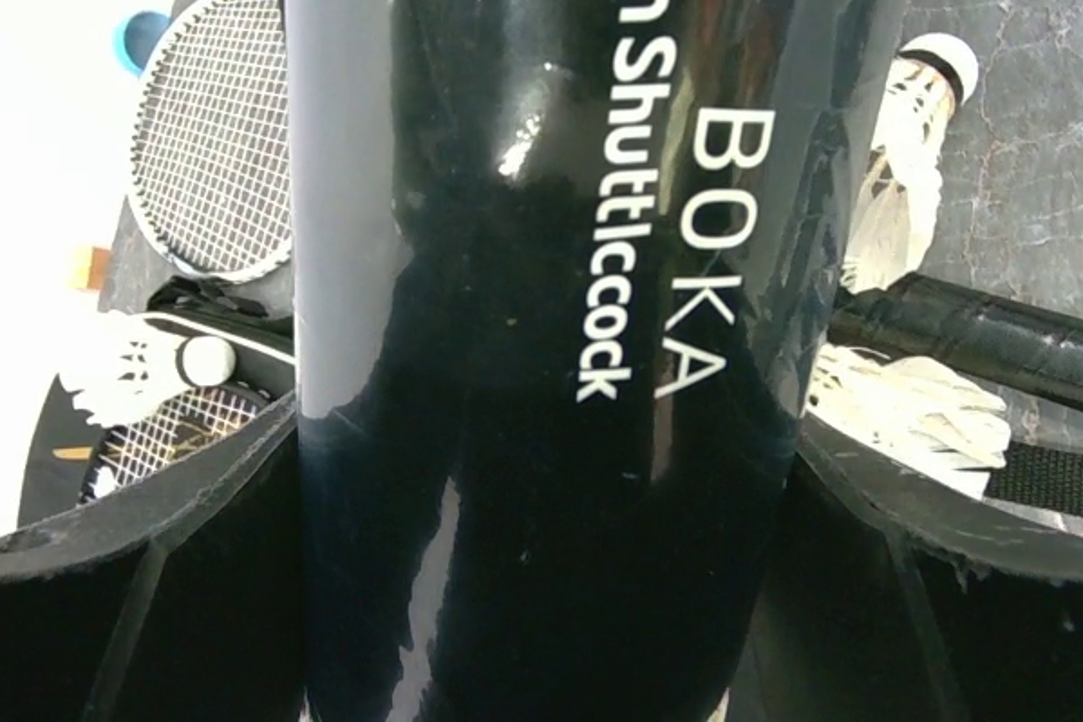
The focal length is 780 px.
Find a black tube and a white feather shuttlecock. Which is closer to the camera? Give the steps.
Black tube: pixel (565, 277), depth ≈ 7.0 cm
White feather shuttlecock: pixel (132, 364), depth ≈ 41.4 cm
Depths: 7.0 < 41.4
Closer to the camera: black tube
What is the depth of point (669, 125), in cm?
6.6
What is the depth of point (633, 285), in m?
0.071
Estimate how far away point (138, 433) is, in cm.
47.0
